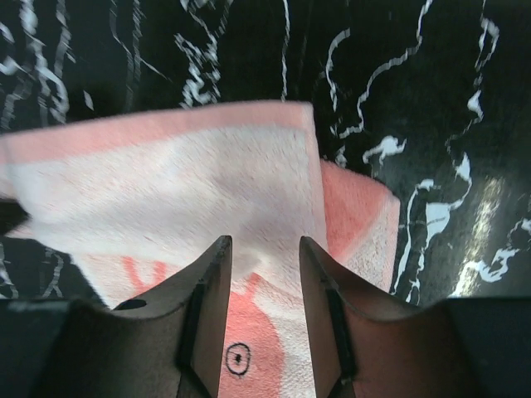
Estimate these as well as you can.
Along the tool axis, the towel at pixel (x=129, y=194) sits beyond the tool tip by 5.3 cm.
Measured against the claw, the towel at pixel (x=129, y=194) lies left.
